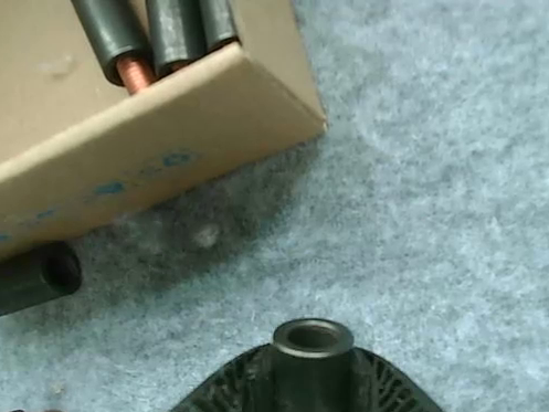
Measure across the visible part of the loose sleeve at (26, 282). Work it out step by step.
Physical size: about 1.8 cm
Edge pixels: (18, 256), (34, 305)
Size in the image = sqrt((34 - 18)^2 + (305 - 256)^2) = 52 px
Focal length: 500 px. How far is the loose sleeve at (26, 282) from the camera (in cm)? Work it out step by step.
Distance from the camera = focal length * physical size / size in the image = 500 * 1.8 / 52 = 17.3 cm
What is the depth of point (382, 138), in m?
0.146
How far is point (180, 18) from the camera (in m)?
0.150
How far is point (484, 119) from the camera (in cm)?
13.7
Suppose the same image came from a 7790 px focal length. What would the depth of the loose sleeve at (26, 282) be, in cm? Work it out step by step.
Distance from the camera = focal length * physical size / size in the image = 7790 * 1.8 / 52 = 269.7 cm
